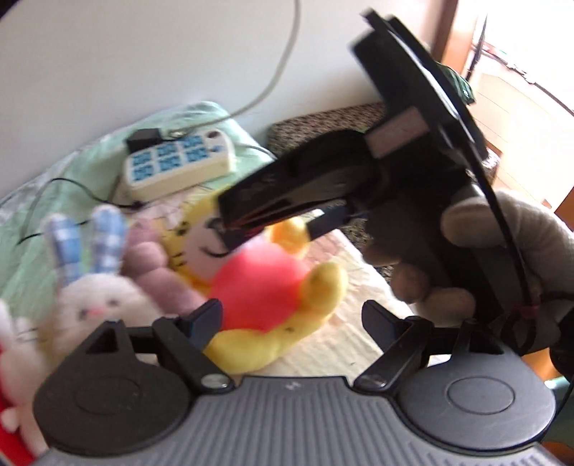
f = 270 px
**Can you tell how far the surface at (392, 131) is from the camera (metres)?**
0.096 metres

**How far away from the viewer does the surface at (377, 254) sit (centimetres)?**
15.4 centimetres

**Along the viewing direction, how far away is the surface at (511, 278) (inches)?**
3.6 inches

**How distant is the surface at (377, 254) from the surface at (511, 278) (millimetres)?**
80 millimetres

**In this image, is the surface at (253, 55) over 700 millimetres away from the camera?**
no

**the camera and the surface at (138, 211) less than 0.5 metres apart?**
yes

